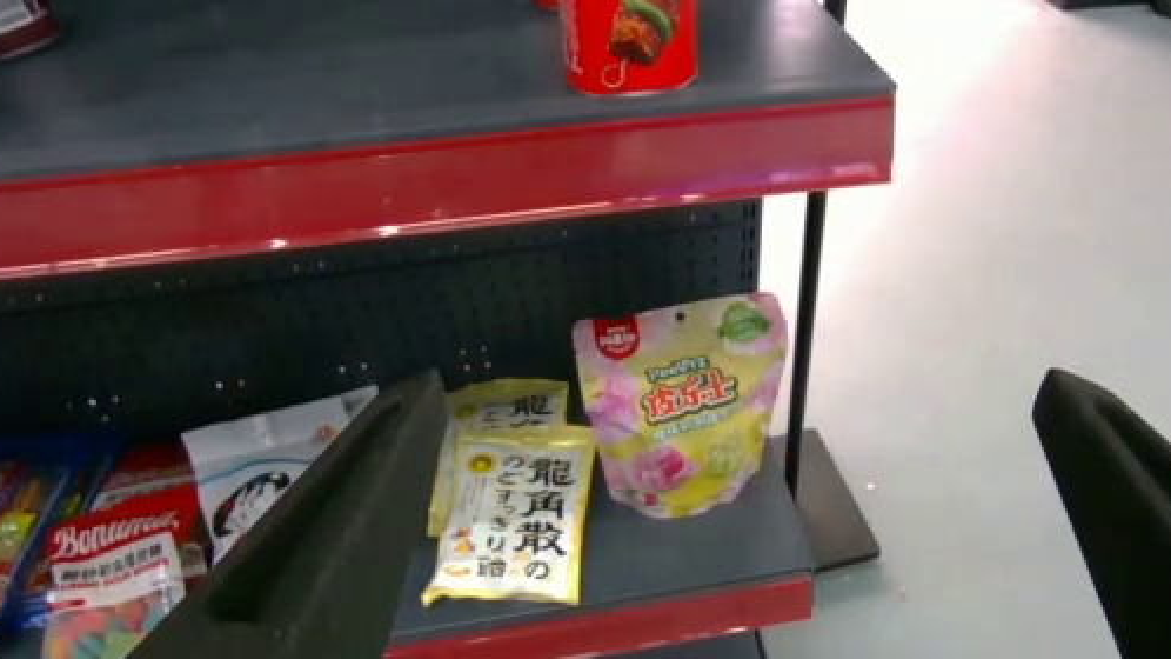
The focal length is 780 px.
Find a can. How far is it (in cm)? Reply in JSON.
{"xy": [629, 36], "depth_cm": 33.7}
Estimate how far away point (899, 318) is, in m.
1.747
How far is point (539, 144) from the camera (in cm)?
34.3
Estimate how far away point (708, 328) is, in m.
0.608
